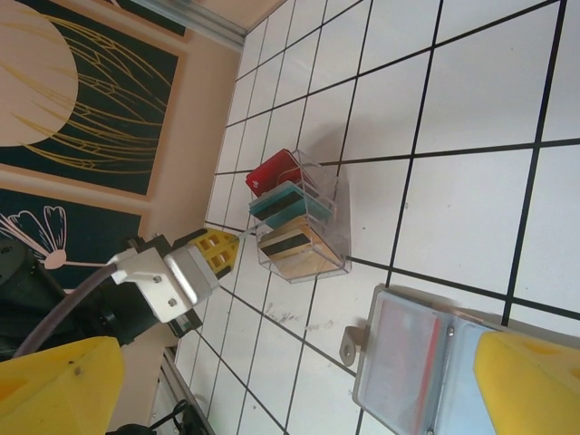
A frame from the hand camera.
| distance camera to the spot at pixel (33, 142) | 64.4 centimeters. |
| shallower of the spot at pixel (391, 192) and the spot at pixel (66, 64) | The spot at pixel (391, 192). |
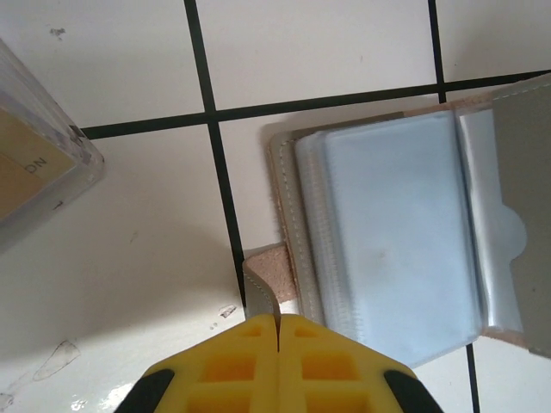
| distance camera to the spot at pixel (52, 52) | 10.3 centimeters. |
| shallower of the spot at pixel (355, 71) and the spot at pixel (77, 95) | The spot at pixel (77, 95). |
